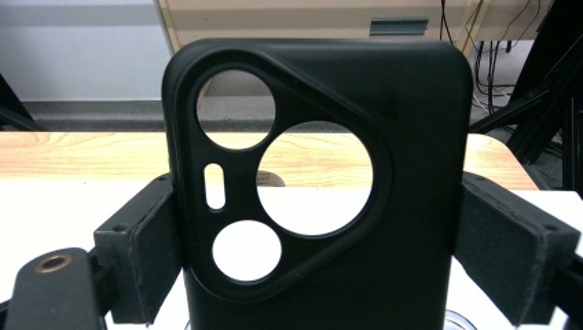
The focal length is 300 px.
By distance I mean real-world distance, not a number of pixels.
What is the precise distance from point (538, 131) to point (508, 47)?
98.7 cm

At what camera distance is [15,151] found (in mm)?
325

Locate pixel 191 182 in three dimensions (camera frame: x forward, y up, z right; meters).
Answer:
(0.079, -0.005, -0.026)

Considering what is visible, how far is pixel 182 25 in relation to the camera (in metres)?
1.19

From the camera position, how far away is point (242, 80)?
1.66m

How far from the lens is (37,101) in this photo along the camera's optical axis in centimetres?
141.5

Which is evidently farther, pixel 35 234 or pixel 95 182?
pixel 95 182

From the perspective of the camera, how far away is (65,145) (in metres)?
0.33

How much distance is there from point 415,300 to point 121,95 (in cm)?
158.4

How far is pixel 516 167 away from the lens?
0.923 ft

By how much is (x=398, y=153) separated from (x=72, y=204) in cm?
26.5

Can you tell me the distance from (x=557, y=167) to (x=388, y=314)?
144.0cm

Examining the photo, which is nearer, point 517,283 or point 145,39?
point 517,283

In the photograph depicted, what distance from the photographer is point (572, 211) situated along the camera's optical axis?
0.22 metres

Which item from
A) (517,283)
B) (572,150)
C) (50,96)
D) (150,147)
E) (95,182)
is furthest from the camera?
(50,96)

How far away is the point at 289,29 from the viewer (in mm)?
1181

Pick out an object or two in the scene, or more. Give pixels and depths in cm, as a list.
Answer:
- black phone case (323, 193): 24.2 cm

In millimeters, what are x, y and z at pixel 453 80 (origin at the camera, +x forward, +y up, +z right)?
(74, 21, 40)
